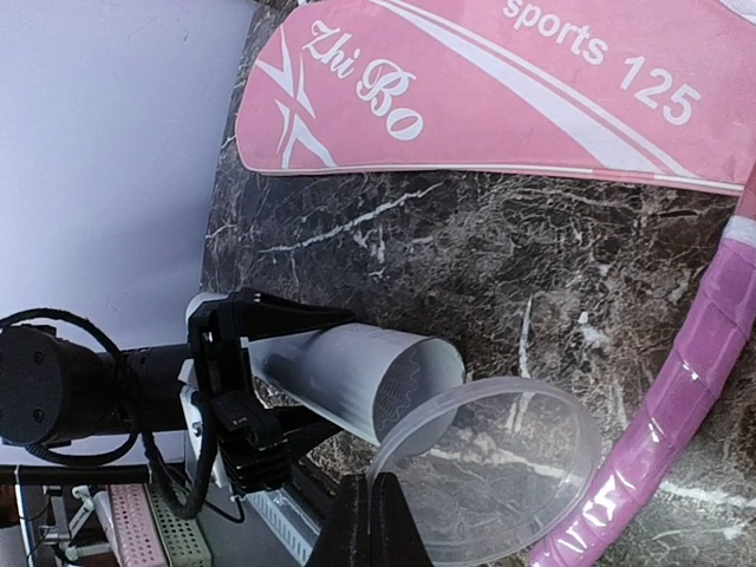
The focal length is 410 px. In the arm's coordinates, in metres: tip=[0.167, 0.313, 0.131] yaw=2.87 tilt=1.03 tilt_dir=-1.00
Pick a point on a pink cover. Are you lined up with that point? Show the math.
Pink cover: pixel (631, 91)
Spot straight below the gripper: (426, 473)
Offset right in the picture ~ 0.055 m
Offset up in the picture ~ 0.147 m
Picture right, in the arm's axes = (cos(yaw), sin(yaw)) = (cos(2.87), sin(2.87)) = (-0.963, 0.268)
Picture up, in the arm's axes = (-sin(yaw), cos(yaw)) = (-0.268, -0.963)
Move = offset right * picture right + offset up * picture up = 0.055 * (-0.963, 0.268) + 0.147 * (-0.268, -0.963) = (-0.092, -0.127) m
Target = tip + move = (0.167, 0.313) + (-0.092, -0.127) = (0.075, 0.186) m
Distance to move = sqrt((-0.092)**2 + (-0.127)**2) = 0.157 m
Lined up (within 0.02 m)? 0.157 >= 0.02, so no
